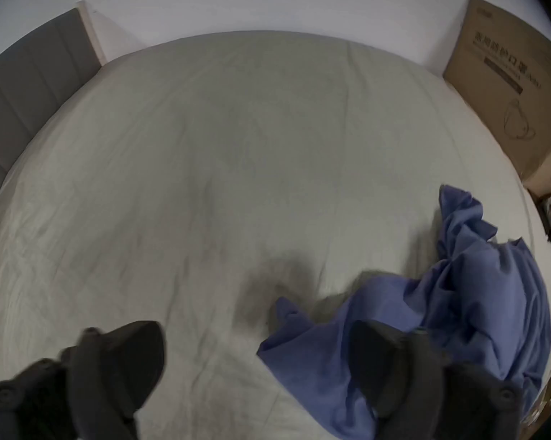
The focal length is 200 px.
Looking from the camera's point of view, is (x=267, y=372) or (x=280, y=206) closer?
(x=267, y=372)

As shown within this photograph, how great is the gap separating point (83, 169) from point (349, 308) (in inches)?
13.59

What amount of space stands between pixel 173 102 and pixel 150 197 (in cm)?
18.1

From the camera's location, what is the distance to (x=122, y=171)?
18.6 centimetres

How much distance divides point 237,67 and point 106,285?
40.1cm

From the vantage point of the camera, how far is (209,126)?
22.0 cm

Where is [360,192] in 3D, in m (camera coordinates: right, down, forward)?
(0.082, -0.027, 0.186)

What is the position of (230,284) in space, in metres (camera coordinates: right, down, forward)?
(-0.032, 0.047, 0.140)

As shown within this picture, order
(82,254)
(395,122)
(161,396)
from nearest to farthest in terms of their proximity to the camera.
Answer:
(161,396) → (82,254) → (395,122)

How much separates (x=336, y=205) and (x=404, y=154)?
13.8cm

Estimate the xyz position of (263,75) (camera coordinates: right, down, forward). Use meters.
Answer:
(-0.014, -0.250, 0.295)

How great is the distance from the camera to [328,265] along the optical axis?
152 mm

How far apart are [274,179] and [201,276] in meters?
0.106

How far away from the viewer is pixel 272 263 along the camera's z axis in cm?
15.0

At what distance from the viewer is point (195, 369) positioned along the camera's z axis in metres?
0.109

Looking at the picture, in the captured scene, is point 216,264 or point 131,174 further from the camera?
point 131,174

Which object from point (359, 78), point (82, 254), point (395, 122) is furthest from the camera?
point (359, 78)

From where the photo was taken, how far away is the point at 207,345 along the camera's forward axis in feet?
0.389

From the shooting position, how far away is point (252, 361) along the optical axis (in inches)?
4.58

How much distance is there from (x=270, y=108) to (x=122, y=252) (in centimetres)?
23.7

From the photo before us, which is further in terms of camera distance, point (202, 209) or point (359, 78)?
point (359, 78)

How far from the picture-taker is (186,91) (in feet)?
0.874

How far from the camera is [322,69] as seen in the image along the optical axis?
1.067ft
